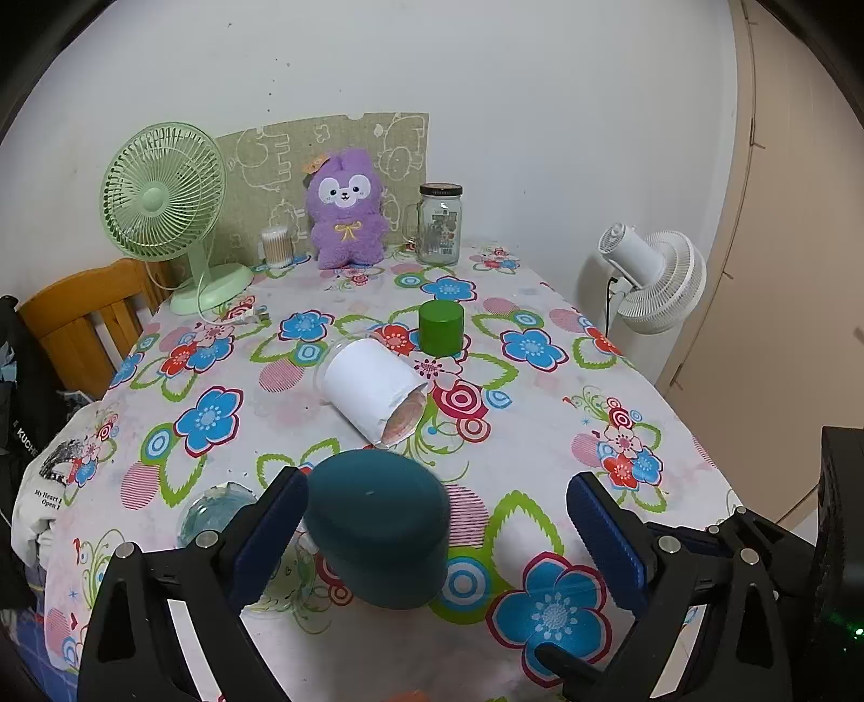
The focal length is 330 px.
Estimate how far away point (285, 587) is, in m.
0.154
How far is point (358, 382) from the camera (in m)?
0.246
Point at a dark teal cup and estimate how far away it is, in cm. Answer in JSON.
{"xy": [378, 535], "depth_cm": 11.0}
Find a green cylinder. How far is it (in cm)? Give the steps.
Position in the image: (441, 327)
Edge pixels: (441, 299), (441, 357)
Size in the image = 357 - 299 = 58 px
Physical size ≈ 6.5 cm
Distance from the camera = focal length × physical size / size in the image = 330 × 6.5 / 58 = 37.0 cm
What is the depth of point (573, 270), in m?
0.818
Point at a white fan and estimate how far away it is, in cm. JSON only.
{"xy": [654, 281], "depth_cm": 63.5}
